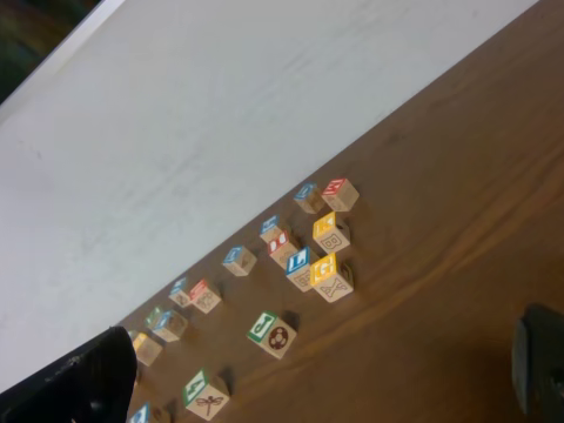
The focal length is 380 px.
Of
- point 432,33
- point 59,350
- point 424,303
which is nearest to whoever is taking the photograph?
point 424,303

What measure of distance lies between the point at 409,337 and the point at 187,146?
441 mm

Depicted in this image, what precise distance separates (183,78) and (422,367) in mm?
477

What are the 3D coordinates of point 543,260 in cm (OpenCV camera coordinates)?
(17.9, 3.4, 24.6)

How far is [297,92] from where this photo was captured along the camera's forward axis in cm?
56.2

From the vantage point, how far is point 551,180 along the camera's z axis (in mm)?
287

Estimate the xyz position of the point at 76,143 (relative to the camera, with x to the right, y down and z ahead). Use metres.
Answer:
(-0.302, -0.100, 0.588)

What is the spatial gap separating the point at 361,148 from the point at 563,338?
1.696 ft

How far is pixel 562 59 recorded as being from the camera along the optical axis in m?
0.388

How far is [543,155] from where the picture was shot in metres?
0.310

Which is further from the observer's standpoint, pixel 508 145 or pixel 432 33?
pixel 432 33

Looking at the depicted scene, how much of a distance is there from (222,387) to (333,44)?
457 mm

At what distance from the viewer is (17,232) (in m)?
0.654

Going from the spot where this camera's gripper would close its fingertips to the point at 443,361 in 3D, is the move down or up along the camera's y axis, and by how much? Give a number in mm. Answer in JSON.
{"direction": "down", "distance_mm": 66}

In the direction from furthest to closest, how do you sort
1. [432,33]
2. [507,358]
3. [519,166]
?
[432,33] > [519,166] > [507,358]

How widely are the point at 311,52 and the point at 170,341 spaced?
0.446 meters

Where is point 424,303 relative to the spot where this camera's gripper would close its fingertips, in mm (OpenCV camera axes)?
(104, 38, 196)

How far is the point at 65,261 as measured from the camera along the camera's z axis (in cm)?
68.6

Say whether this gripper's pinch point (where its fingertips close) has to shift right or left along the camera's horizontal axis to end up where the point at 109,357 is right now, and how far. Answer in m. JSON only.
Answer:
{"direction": "left", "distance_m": 0.045}

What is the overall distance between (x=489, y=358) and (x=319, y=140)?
0.430 metres

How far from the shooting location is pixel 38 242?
66.5cm

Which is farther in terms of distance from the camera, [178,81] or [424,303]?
[178,81]

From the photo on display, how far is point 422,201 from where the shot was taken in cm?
38.3

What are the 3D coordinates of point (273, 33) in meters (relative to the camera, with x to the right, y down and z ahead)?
(-0.011, -0.245, 0.525)

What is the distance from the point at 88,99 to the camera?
558 millimetres

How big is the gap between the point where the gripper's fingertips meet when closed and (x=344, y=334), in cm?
24.9

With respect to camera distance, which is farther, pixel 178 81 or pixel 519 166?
pixel 178 81
